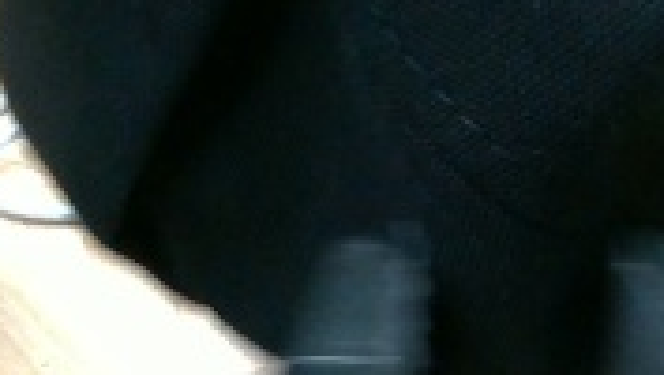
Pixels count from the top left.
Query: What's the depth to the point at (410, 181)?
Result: 9.3cm
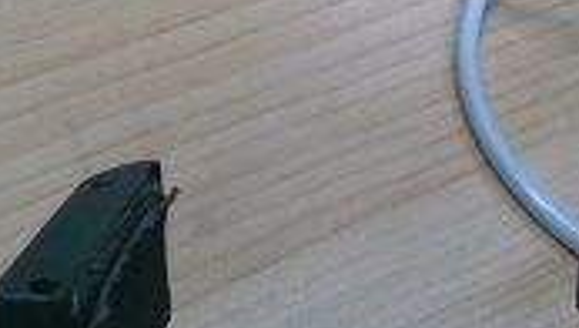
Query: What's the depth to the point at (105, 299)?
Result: 7.6cm
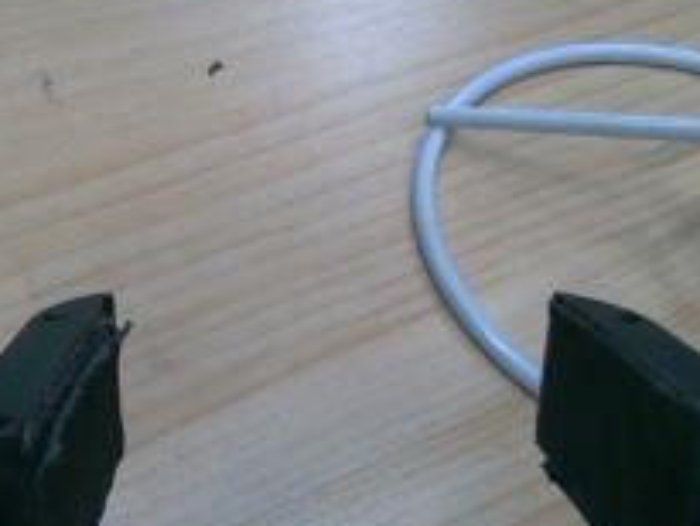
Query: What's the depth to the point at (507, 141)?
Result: 21.4cm
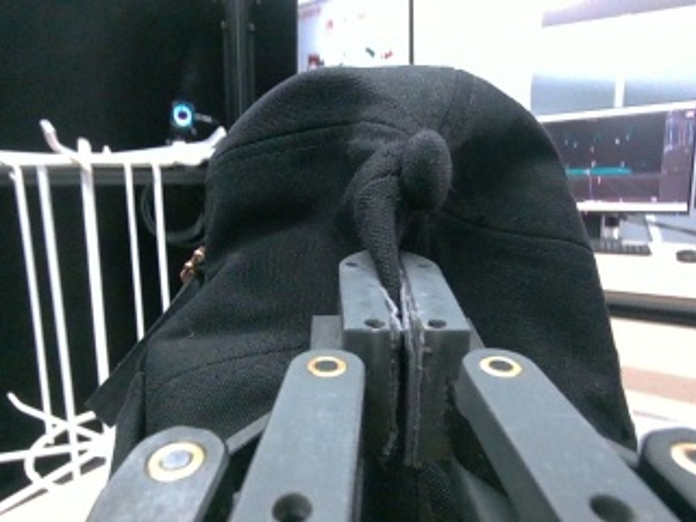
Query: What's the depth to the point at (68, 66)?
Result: 99.3cm
